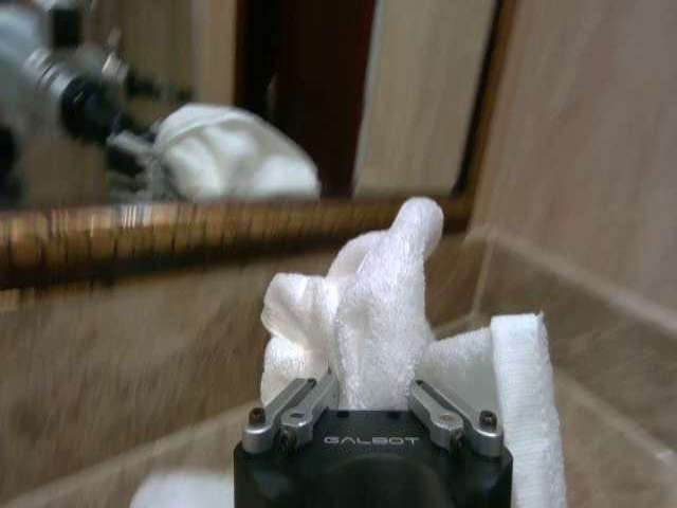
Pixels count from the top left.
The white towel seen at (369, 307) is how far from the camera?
177 mm
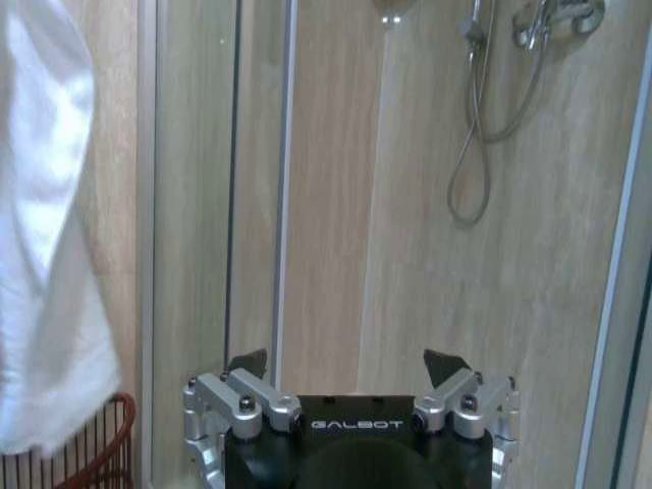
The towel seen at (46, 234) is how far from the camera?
672 mm
